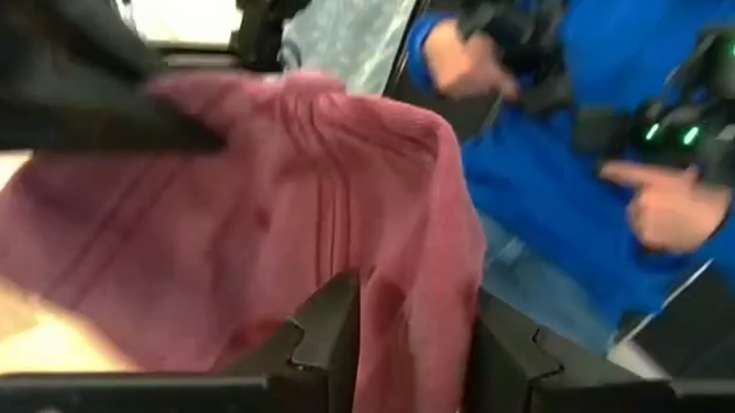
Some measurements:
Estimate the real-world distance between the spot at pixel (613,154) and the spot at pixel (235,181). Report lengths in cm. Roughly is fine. 53 centimetres.
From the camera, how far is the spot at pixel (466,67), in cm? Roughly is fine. 60 centimetres.
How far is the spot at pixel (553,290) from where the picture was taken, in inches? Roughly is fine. 24 inches.
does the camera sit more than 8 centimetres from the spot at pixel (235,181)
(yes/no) Yes.
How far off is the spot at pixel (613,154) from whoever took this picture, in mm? 530 millimetres.
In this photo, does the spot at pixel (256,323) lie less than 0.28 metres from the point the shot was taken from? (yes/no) Yes.
